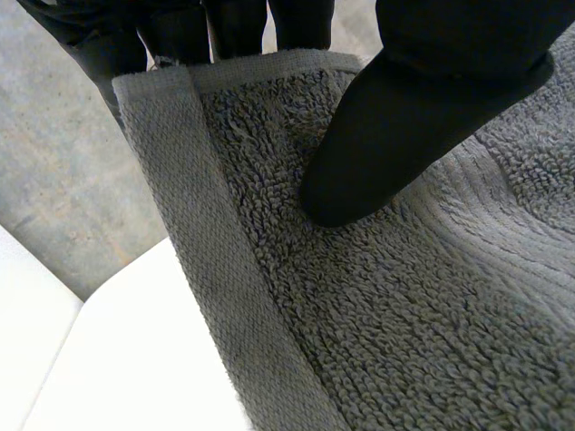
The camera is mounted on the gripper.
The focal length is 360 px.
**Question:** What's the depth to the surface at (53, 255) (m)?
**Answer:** 0.517

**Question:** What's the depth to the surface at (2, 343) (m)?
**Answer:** 0.356

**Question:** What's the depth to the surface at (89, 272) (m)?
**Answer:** 0.538

